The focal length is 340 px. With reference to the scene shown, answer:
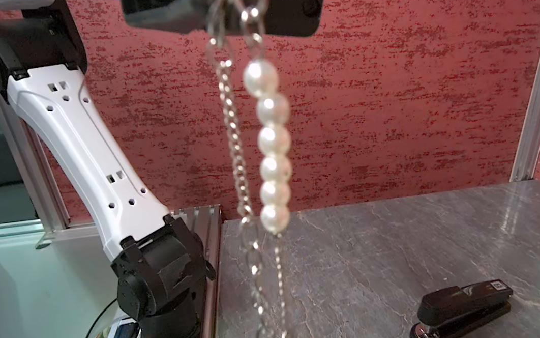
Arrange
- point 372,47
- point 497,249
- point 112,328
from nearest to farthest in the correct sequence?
1. point 112,328
2. point 497,249
3. point 372,47

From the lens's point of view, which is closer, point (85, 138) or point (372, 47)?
point (85, 138)

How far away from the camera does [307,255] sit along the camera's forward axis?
22.23 inches

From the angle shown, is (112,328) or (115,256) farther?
(112,328)

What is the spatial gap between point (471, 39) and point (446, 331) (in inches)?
21.08

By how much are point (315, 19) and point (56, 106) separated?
0.329m

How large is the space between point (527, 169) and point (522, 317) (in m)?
0.482

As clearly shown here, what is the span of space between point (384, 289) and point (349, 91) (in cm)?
36.2

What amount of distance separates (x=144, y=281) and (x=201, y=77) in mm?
379

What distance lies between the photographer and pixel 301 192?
743 millimetres

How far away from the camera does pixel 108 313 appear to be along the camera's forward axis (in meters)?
0.500

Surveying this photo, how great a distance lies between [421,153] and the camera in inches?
28.83

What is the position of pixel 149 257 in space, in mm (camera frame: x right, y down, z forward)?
(-120, 86, 371)

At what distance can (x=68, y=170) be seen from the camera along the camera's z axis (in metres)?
0.379

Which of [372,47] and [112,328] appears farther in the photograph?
[372,47]

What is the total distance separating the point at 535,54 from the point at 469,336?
1.967 ft

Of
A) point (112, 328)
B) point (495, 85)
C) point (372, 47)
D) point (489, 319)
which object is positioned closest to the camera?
point (489, 319)

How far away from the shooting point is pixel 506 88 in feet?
2.262

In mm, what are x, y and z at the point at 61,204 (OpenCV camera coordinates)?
(-374, 63, 689)

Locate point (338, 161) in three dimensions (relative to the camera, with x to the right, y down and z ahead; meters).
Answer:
(0.151, -0.014, 0.722)

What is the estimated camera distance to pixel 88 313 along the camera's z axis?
19.88 inches

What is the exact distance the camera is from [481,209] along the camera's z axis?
62.5 centimetres

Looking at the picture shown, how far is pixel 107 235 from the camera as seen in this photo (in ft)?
1.212
